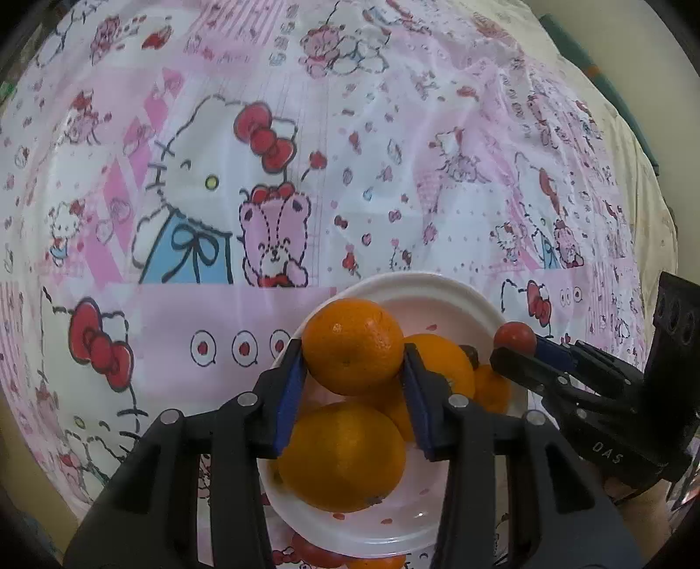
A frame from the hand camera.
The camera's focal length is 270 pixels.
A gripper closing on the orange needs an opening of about 0.039 metres.
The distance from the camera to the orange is 0.094 metres.
